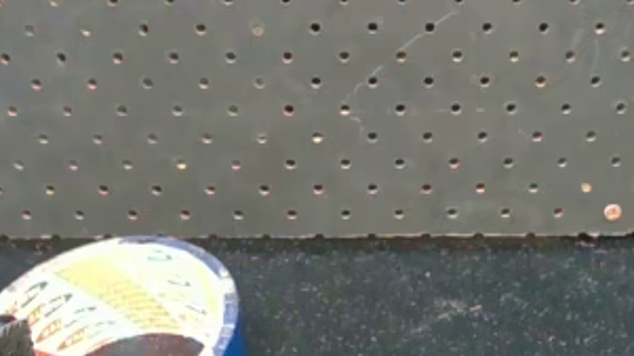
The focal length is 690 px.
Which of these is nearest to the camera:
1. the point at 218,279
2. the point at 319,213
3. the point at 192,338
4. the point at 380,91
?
the point at 218,279

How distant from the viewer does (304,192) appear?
33.5cm

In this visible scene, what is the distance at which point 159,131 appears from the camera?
0.329 meters

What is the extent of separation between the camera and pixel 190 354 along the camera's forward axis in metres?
0.281

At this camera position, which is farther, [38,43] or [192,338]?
[38,43]

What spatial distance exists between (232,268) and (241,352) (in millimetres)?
84

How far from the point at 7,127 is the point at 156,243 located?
125 millimetres

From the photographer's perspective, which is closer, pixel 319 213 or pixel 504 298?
pixel 504 298

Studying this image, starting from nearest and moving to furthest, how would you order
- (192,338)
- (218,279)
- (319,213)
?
(218,279), (192,338), (319,213)

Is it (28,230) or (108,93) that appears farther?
(28,230)

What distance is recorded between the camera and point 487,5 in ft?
0.966

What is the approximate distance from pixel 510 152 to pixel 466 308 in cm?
7.5

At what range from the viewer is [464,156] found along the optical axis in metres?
0.321

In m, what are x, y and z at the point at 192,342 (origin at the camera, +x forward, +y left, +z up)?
(0.286, 0.049, -0.065)

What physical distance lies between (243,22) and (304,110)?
0.049 m

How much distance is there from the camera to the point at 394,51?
30.5cm

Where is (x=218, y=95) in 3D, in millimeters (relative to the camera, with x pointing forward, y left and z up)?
(320, 45, 38)

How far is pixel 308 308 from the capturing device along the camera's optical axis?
307 mm

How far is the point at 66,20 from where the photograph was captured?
31.3 centimetres

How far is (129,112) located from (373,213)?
12.5 centimetres

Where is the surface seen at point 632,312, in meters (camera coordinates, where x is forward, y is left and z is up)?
(0.294, -0.136, -0.058)

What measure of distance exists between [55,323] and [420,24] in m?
0.189

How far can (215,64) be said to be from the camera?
31.5cm
